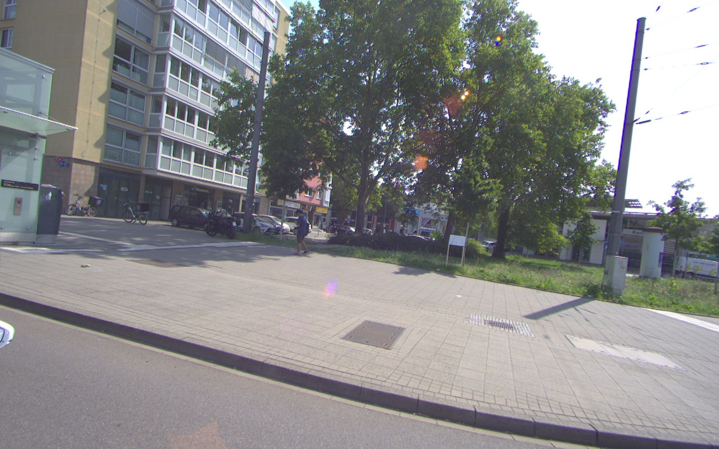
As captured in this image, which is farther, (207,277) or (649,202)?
(649,202)

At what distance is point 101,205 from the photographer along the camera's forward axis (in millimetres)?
22774

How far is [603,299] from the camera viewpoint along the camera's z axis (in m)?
12.1

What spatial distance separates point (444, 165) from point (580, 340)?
20.0 m

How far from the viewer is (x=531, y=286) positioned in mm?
12815

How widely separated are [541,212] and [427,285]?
3107cm

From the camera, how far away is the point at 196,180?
28656 mm

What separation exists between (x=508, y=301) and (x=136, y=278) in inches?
337

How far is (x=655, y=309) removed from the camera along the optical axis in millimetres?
11596

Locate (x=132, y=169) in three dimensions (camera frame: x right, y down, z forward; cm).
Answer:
(-1555, -427, 2511)

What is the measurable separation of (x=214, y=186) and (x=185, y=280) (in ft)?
83.1

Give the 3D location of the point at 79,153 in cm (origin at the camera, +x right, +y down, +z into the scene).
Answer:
(-1665, -461, 2182)

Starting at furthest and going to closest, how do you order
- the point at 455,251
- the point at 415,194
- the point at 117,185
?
the point at 415,194
the point at 455,251
the point at 117,185

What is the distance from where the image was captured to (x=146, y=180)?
26364 millimetres

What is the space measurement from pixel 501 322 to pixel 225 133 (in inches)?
751

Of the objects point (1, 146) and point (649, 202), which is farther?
point (649, 202)

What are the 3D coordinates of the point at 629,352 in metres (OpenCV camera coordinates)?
(4.55, 1.92, 6.26)

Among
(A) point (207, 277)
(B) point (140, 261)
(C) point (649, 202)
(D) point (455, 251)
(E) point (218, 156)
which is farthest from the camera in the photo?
(E) point (218, 156)

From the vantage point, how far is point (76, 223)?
17.1 meters

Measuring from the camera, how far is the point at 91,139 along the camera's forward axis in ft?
73.5

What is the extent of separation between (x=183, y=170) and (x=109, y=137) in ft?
16.5

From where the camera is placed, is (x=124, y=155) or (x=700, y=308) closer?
(x=700, y=308)

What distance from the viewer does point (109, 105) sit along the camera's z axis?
918 inches
